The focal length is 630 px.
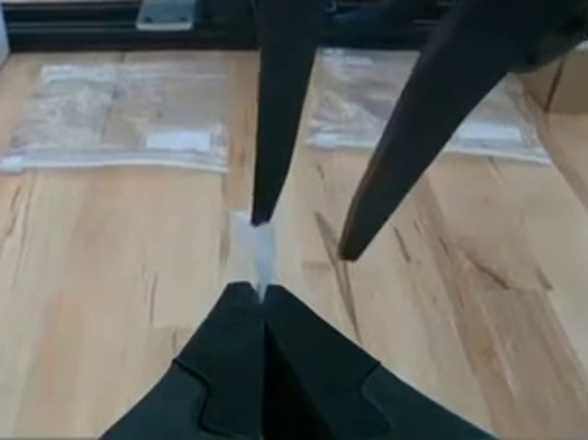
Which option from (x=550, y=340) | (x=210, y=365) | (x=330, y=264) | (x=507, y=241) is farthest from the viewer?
(x=507, y=241)

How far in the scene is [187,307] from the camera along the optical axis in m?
0.323

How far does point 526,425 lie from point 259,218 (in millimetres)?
197

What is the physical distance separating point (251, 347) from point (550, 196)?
0.376 m

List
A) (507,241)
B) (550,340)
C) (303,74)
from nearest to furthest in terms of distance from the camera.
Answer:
1. (303,74)
2. (550,340)
3. (507,241)

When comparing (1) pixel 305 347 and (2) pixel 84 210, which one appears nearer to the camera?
(1) pixel 305 347

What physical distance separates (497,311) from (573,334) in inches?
1.40

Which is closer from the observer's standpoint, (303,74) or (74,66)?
(303,74)

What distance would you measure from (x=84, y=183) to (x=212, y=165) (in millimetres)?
86

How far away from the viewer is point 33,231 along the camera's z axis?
359 millimetres

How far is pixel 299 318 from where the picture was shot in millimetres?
91

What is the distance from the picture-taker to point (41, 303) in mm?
317

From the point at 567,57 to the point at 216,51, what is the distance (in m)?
0.272

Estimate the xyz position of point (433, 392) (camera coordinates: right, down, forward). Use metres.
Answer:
(0.062, 0.078, 0.298)

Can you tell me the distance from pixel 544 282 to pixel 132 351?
0.220 m

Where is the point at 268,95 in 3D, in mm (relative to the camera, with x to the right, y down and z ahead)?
(-6, -28, 144)

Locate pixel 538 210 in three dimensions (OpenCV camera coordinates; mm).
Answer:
(146, -6, 406)

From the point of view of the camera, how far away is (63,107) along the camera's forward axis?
0.467 meters

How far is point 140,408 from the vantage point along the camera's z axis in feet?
0.207

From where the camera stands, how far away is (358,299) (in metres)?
0.337

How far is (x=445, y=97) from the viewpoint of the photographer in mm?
145

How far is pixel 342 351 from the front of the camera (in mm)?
80
